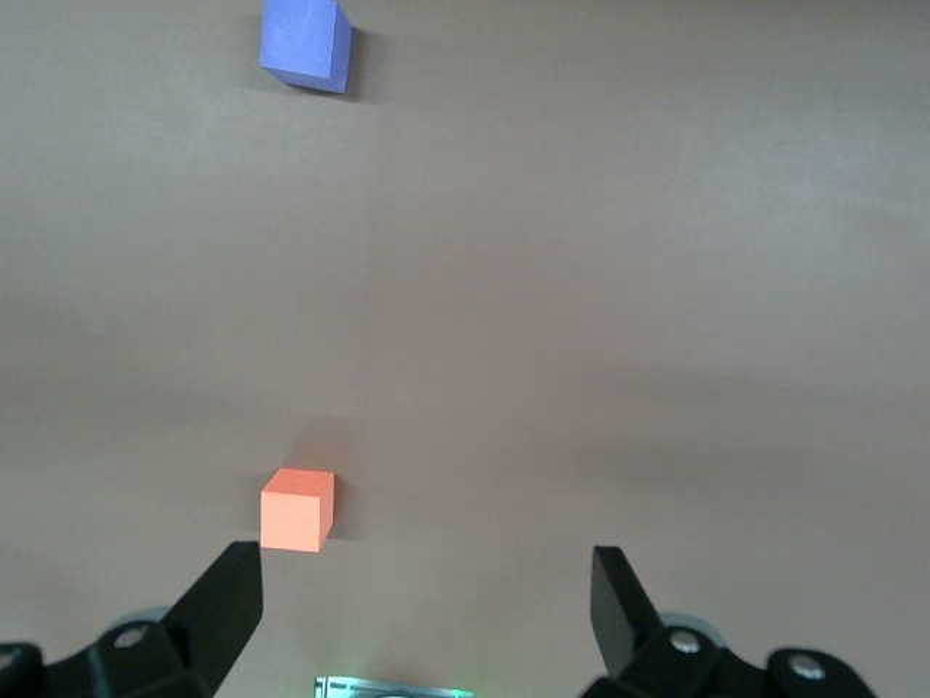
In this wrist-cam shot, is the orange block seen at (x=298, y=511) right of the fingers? Nope
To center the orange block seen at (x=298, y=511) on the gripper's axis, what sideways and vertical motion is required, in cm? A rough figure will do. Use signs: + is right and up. [-16, -15]
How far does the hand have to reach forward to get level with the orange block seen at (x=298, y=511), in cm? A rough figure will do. 39
